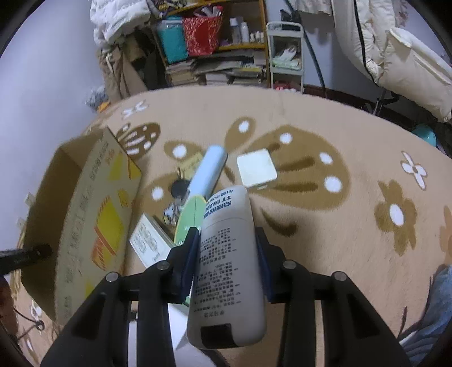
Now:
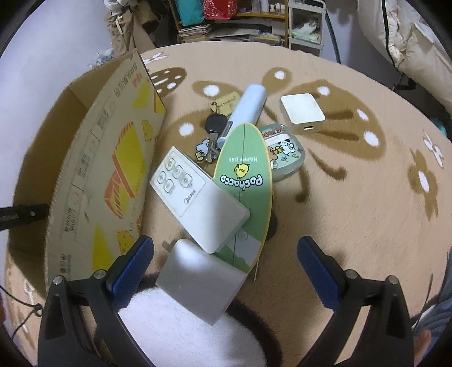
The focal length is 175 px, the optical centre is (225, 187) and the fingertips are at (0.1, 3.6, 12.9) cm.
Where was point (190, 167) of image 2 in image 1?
[155, 234]
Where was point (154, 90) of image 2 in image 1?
[127, 159]
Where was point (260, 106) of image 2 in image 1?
[218, 169]
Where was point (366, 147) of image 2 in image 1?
[325, 195]
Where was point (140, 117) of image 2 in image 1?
[116, 188]
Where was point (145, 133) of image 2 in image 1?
[122, 201]
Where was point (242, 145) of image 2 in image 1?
[193, 216]
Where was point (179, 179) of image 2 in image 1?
[148, 242]
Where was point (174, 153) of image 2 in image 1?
[144, 220]
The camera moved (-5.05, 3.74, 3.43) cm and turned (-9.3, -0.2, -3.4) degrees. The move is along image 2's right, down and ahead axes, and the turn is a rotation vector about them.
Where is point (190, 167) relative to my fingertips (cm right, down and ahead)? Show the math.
In image 1: (155, 234)
Lens distortion: too large to triangulate
Depth by eye ≈ 15.7 cm
Right of the camera = (x − centre x) × depth ÷ focal length = (190 − 225) × 15.7 ÷ 175 = -3.1 cm
Down from the camera = (y − centre y) × depth ÷ focal length = (167 − 187) × 15.7 ÷ 175 = -1.8 cm
Offset = (right, down, depth) − fingertips = (-3.1, -1.8, 15.7) − (0.1, 3.6, 12.9) = (-3.2, -5.4, 2.8) cm
Is that point where the fingertips would close? no
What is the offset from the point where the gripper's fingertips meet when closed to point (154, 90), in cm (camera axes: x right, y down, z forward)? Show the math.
In image 1: (127, 159)
Lens distortion: too large to triangulate
Depth by eye ≈ 18.7 cm
Right of the camera ≈ -9.2 cm
Down from the camera ≈ -12.6 cm
Offset = (right, down, depth) − fingertips = (-9.2, -12.6, 18.7) − (0.1, 3.6, 12.9) = (-9.3, -16.2, 5.8) cm
Is that point where the fingertips would close? no
